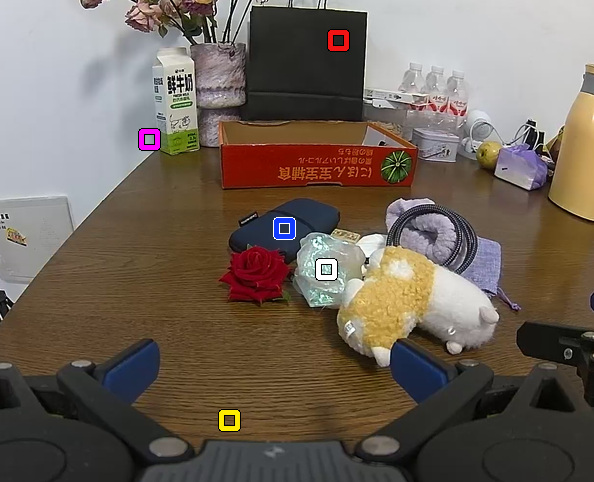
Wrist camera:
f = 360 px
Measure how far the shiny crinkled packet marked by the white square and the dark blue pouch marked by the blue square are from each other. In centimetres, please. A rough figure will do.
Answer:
11 cm
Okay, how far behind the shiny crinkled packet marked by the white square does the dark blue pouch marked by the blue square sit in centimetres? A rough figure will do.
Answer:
10 cm
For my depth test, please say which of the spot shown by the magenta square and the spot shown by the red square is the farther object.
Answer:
The spot shown by the magenta square
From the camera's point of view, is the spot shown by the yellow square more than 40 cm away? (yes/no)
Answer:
No
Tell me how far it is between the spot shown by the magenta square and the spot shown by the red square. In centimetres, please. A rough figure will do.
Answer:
53 cm
